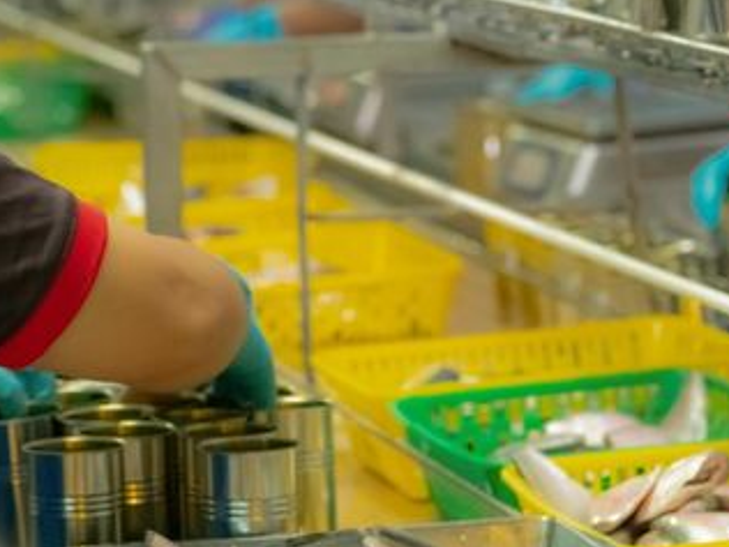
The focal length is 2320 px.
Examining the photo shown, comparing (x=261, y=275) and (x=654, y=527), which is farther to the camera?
(x=261, y=275)

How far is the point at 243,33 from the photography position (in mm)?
5127

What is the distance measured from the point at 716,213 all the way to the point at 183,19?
3.17 meters

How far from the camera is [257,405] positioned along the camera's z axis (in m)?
2.48

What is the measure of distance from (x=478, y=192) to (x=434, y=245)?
0.47 meters

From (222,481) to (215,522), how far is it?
4 cm

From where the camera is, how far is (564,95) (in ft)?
13.8

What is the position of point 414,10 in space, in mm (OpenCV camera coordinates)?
(67, -357, 3150)

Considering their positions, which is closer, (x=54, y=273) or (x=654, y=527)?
(x=54, y=273)

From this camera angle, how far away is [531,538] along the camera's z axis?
86.5 inches

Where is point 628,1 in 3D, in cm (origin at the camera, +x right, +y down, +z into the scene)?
(27, -28, 241)

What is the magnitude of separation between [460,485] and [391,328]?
925 mm

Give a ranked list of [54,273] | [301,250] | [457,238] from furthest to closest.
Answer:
[457,238] → [301,250] → [54,273]

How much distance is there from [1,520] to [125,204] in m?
1.63

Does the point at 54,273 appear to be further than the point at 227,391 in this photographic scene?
No

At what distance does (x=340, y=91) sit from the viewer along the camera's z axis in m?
4.79

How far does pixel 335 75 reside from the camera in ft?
9.91

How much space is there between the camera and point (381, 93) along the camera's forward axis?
4.43 m

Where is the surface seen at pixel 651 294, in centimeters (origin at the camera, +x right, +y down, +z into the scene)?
(40, 3, 324)

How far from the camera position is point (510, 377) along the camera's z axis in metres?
3.03

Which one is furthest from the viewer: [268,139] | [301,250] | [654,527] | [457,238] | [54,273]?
[268,139]

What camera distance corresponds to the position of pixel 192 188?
4.34 m

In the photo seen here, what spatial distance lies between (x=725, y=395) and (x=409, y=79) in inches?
81.7
